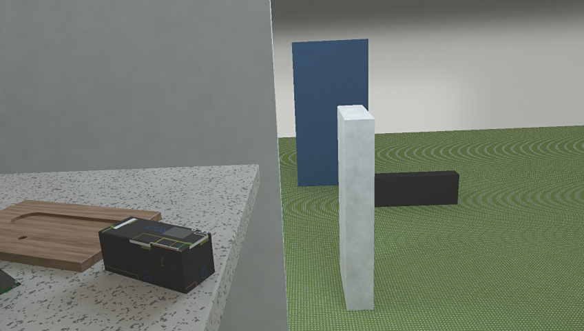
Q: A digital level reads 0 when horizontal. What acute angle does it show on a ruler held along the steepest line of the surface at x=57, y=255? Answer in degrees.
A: 1 deg
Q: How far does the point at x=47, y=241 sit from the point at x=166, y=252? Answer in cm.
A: 14.9 cm
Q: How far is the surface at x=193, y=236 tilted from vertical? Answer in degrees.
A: 89 deg
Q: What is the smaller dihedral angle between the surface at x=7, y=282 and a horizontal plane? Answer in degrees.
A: 90 deg
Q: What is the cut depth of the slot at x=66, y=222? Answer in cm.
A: 0.3 cm
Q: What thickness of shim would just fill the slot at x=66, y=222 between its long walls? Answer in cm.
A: 3.1 cm
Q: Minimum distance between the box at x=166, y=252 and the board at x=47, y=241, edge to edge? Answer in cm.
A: 1.7 cm
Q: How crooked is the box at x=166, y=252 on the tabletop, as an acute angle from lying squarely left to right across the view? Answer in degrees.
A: 28 deg
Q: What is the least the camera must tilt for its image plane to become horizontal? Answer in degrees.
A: 74 deg
